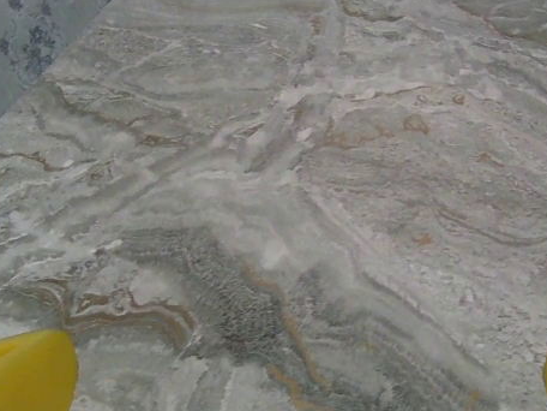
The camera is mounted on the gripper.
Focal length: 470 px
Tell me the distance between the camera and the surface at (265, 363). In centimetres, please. 18.0 cm
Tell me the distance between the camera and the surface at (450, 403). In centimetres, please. 16.5 cm
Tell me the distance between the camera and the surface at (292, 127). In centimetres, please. 25.7 cm
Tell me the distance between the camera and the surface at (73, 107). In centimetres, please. 28.1 cm
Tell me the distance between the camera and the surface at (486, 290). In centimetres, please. 18.9 cm
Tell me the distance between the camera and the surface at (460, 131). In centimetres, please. 24.6 cm
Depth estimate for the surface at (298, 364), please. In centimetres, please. 17.8 cm
